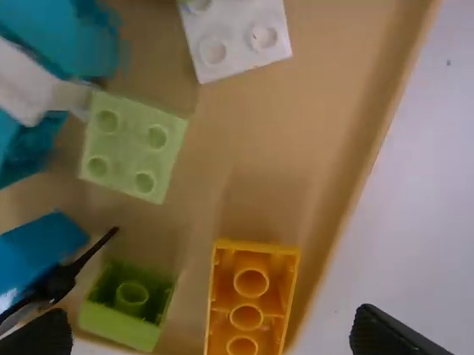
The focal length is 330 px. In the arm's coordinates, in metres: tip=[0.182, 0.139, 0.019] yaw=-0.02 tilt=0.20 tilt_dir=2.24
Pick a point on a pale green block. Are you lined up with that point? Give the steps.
Pale green block: pixel (133, 147)
Where the gripper would land: (222, 269)
Offset right in the picture ≈ -0.029 m
Offset up in the picture ≈ 0.047 m
Picture right, in the arm's axes = (cos(yaw), sin(yaw)) = (cos(-0.02), sin(-0.02)) = (1.000, -0.020)
Picture up, in the arm's axes = (-sin(yaw), cos(yaw)) = (0.020, 1.000)
Move = offset right · picture right + offset up · picture up = -0.029 · (1.000, -0.020) + 0.047 · (0.020, 1.000) = (-0.028, 0.048) m
Goal = tip + move = (0.182, 0.139) + (-0.028, 0.048) = (0.154, 0.187) m
Distance to move = √((-0.028)² + 0.048²) = 0.056 m
Lined up (within 0.02 m)? 0.056 ≥ 0.02, so no
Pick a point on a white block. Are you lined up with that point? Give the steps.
White block: pixel (236, 37)
Where the gripper would land: (222, 269)
Offset right in the picture ≈ 0.004 m
Offset up in the picture ≈ 0.081 m
Picture right, in the arm's axes = (cos(yaw), sin(yaw)) = (cos(-0.02), sin(-0.02)) = (1.000, -0.020)
Picture up, in the arm's axes = (-sin(yaw), cos(yaw)) = (0.020, 1.000)
Move = offset right · picture right + offset up · picture up = 0.004 · (1.000, -0.020) + 0.081 · (0.020, 1.000) = (0.006, 0.081) m
Goal = tip + move = (0.182, 0.139) + (0.006, 0.081) = (0.188, 0.220) m
Distance to move = √(0.006² + 0.081²) = 0.081 m
Lined up (within 0.02 m)? 0.081 ≥ 0.02, so no
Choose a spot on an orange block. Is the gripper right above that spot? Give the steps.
Orange block: pixel (247, 314)
Where the gripper would land: (222, 269)
Offset right in the picture ≈ 0.010 m
Offset up in the picture ≈ -0.020 m
Picture right, in the arm's axes = (cos(yaw), sin(yaw)) = (cos(-0.02), sin(-0.02)) = (1.000, -0.020)
Picture up, in the arm's axes = (-sin(yaw), cos(yaw)) = (0.020, 1.000)
Move = offset right · picture right + offset up · picture up = 0.010 · (1.000, -0.020) + (-0.020) · (0.020, 1.000) = (0.010, -0.020) m
Goal = tip + move = (0.182, 0.139) + (0.010, -0.020) = (0.192, 0.119) m
Distance to move = √(0.010² + (-0.020)²) = 0.022 m
Lined up (within 0.02 m)? 0.022 ≥ 0.02, so no
